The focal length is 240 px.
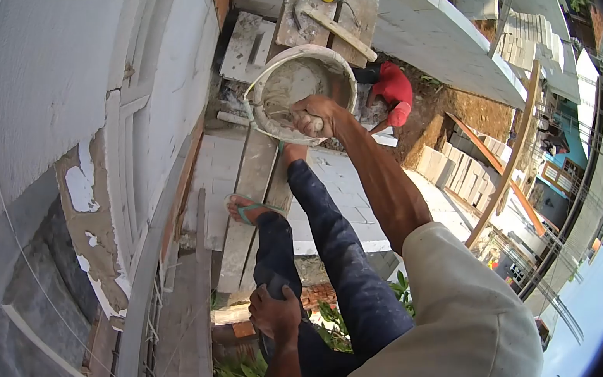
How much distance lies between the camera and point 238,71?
1652 mm

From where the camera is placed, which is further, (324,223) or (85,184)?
(324,223)

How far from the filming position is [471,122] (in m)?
3.021

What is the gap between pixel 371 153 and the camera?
15.24 inches

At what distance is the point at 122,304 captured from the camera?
344mm

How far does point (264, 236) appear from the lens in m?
0.816

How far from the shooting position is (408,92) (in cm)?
207.7

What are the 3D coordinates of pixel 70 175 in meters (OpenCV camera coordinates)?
(-0.304, -0.012, 0.205)

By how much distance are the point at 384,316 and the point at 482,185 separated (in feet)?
9.788

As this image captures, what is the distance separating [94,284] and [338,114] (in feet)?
1.980

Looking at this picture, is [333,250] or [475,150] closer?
[333,250]

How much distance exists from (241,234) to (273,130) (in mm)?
541

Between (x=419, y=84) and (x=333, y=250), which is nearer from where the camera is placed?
(x=333, y=250)

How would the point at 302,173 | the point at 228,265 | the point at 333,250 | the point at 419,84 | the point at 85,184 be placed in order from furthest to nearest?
1. the point at 419,84
2. the point at 228,265
3. the point at 302,173
4. the point at 333,250
5. the point at 85,184

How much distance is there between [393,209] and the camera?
342 millimetres

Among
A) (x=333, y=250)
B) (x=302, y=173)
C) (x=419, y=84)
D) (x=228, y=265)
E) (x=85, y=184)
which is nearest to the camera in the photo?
(x=85, y=184)

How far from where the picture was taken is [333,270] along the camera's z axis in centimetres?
60.6

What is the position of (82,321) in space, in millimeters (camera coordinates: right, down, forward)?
(-1525, 1015, 950)

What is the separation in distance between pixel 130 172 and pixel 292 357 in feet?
1.536

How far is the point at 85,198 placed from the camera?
0.227m

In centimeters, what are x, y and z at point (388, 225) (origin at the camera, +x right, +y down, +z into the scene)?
(13.4, 5.8, 34.8)

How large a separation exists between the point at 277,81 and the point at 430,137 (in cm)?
319.4

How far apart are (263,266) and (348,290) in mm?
271
